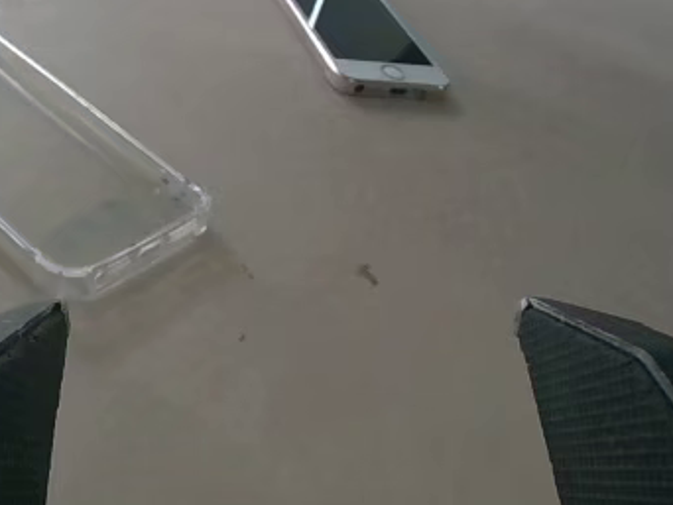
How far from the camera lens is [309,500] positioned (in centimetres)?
15.5

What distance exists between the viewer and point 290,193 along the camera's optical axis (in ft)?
0.766

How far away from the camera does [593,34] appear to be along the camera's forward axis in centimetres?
40.9

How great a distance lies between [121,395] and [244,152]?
10.5 centimetres

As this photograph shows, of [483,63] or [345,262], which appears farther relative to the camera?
[483,63]

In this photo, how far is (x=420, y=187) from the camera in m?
0.257

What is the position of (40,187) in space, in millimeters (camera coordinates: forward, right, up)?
(203, -80, 18)

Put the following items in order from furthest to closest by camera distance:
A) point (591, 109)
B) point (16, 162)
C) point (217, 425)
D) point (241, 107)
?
1. point (591, 109)
2. point (241, 107)
3. point (16, 162)
4. point (217, 425)

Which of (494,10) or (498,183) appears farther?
(494,10)

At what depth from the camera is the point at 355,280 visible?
21.2 centimetres

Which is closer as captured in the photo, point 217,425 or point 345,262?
point 217,425

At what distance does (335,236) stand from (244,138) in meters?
0.050

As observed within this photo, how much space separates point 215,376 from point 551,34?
0.948 feet

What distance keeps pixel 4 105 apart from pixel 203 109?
0.208 feet

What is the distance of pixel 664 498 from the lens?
0.243 ft

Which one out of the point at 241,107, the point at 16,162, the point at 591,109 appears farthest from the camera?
the point at 591,109

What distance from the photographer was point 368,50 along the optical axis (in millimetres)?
312

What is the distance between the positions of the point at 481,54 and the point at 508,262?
145 mm

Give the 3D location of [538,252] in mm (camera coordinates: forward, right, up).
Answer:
(247, 60, 0)

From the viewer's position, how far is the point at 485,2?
402mm

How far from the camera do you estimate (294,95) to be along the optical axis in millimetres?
281

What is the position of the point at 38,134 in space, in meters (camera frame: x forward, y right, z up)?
(0.220, -0.087, 0.035)

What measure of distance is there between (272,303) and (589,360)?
0.378 feet
